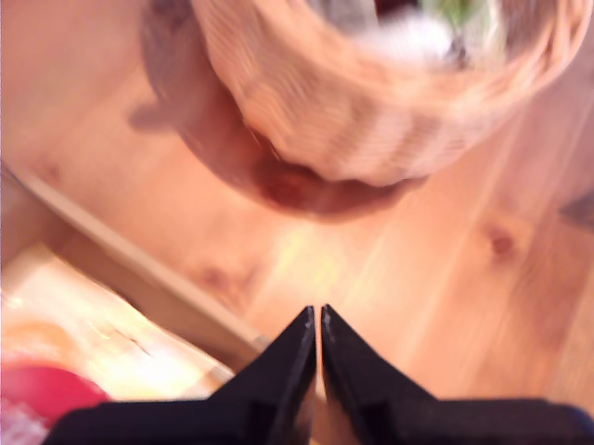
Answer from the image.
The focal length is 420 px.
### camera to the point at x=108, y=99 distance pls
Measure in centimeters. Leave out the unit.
27.6

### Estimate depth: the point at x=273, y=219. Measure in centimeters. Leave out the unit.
27.3

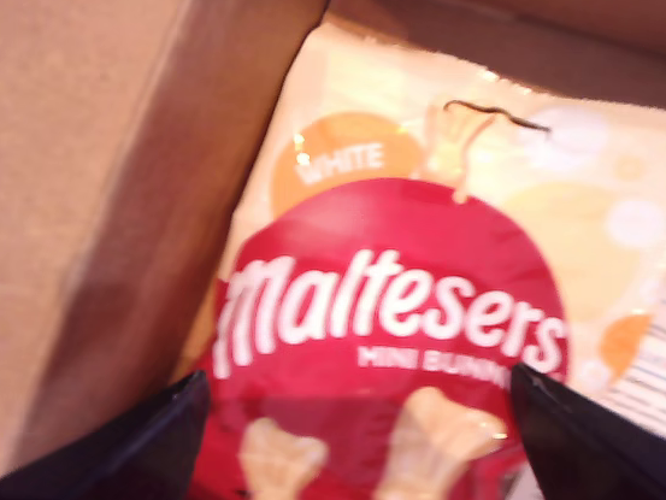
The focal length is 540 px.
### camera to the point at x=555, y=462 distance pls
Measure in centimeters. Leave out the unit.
10.8

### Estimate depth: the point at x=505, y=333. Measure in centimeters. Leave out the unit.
14.5

